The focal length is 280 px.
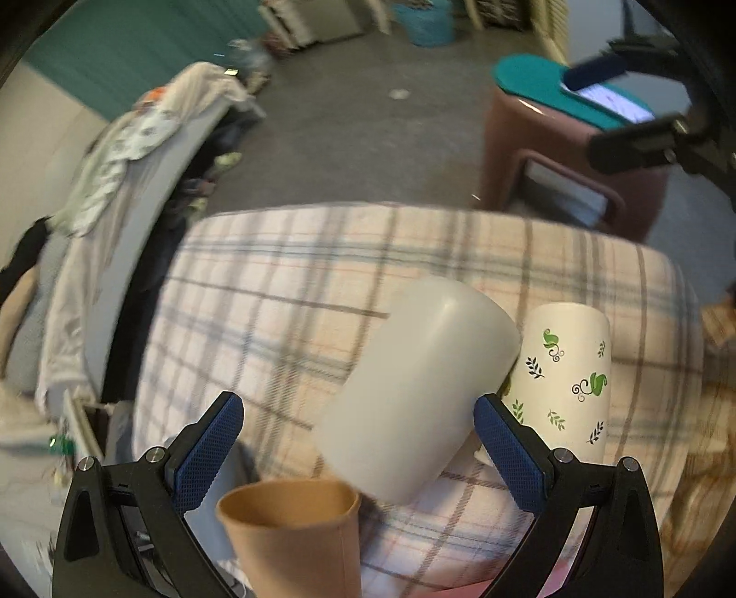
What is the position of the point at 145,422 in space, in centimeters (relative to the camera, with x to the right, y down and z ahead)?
(-28.8, 14.6, 28.5)

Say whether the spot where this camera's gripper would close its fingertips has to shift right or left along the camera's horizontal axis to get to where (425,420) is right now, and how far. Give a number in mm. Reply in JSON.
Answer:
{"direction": "right", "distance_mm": 29}

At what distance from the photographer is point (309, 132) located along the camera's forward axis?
1133 millimetres

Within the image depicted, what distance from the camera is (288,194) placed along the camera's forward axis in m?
1.036

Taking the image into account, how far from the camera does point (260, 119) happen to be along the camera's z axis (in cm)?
138.4

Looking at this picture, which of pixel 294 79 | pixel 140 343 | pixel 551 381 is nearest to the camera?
pixel 551 381

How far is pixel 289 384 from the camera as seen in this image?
214mm

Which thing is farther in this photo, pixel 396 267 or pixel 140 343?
pixel 140 343

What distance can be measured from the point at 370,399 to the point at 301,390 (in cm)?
10.5

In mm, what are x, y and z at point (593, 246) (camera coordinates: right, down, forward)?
(171, -50, 148)

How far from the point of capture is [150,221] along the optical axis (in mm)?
1003

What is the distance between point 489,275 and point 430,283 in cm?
7.6

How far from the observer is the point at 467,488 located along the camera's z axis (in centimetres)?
14.5

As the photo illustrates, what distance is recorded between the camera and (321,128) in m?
1.109

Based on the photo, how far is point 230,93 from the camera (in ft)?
3.536

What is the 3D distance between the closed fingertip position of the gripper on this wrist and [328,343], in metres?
0.083

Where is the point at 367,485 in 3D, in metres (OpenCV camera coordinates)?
(0.004, 0.074, 0.107)

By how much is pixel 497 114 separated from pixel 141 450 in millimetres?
720

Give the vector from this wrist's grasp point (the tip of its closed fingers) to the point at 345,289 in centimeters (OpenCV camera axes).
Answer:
(-0.9, -5.5, 8.6)

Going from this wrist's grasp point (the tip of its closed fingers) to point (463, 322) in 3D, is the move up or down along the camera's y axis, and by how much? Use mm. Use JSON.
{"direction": "up", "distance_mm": 32}

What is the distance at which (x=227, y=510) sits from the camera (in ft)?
0.422

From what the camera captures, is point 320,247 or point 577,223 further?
point 577,223

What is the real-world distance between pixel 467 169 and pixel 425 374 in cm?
88.9

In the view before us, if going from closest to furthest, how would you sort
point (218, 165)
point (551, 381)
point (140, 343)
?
point (551, 381)
point (140, 343)
point (218, 165)

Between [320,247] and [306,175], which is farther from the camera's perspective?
[306,175]

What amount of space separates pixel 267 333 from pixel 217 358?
6.9 centimetres

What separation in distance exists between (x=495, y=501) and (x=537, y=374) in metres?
0.096
